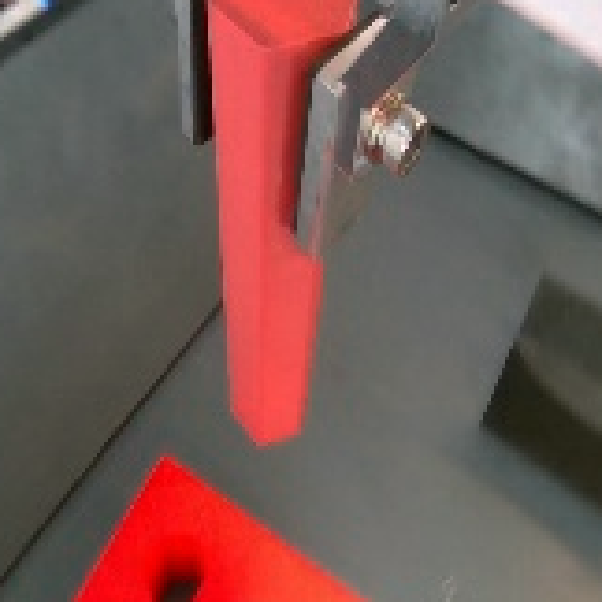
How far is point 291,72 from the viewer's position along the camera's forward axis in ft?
0.397

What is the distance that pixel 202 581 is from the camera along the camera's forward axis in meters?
0.351

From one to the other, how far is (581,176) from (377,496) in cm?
32.3

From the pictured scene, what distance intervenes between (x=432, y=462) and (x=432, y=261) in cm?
15.3

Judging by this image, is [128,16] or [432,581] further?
[128,16]

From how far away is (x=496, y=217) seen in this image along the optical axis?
0.571 meters

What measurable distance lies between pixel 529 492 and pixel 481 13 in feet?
1.207

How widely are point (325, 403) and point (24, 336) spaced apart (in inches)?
8.77

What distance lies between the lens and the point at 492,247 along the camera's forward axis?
0.551 meters

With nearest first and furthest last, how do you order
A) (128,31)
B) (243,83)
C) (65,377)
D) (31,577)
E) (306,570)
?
1. (243,83)
2. (306,570)
3. (31,577)
4. (65,377)
5. (128,31)

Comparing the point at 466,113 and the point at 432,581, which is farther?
the point at 466,113

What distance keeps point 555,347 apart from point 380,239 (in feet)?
0.516

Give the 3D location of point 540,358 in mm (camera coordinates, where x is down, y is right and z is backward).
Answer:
(34, 186, -482)

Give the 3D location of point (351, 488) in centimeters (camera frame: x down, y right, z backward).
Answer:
(9.9, 3.4, -41.9)

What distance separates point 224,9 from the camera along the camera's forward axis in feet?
0.394

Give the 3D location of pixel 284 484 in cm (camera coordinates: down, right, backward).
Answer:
(9.8, -1.3, -41.6)

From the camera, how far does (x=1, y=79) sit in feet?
1.231

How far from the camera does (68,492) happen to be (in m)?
0.394

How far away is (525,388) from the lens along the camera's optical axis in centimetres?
41.2

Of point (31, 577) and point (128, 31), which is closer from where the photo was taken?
point (31, 577)

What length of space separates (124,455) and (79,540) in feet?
0.180

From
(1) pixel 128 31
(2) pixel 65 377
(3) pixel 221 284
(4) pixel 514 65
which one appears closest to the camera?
(2) pixel 65 377

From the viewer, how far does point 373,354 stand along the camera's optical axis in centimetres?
48.0
